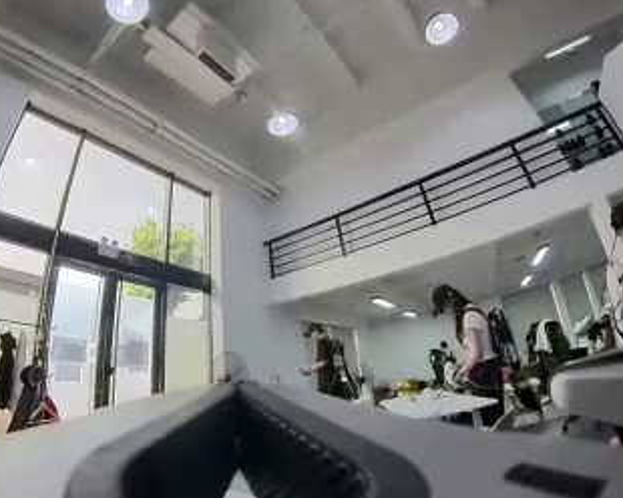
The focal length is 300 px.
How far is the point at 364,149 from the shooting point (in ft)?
16.830

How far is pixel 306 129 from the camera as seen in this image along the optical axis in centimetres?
585.2

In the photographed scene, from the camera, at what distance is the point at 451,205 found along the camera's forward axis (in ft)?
13.813

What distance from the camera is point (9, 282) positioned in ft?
6.584

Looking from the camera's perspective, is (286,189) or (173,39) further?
(286,189)

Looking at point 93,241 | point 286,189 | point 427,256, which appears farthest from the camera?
point 286,189

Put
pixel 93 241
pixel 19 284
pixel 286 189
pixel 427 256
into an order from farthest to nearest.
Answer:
pixel 286 189
pixel 427 256
pixel 93 241
pixel 19 284

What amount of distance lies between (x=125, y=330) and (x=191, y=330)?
1.029 meters

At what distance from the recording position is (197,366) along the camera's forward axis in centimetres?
388.7

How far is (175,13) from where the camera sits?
10.574ft

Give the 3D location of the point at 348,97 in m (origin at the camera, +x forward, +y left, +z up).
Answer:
(5.339, -0.769, 2.754)

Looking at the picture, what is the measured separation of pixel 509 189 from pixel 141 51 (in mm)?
5432

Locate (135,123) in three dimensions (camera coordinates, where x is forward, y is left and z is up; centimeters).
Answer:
(351.0, 235.0, 176.9)

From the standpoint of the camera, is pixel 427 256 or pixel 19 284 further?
pixel 427 256

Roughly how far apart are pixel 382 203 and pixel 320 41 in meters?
2.666

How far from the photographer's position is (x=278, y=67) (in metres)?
4.489

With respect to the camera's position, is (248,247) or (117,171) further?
(248,247)

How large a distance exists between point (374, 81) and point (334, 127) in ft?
3.726

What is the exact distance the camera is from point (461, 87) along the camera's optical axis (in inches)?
175.57

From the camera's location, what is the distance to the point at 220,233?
4.636 m

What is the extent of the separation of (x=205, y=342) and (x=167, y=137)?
3.105 m

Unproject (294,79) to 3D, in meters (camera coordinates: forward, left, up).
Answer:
(4.767, 0.184, 2.864)

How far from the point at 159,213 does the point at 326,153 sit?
3.154 meters
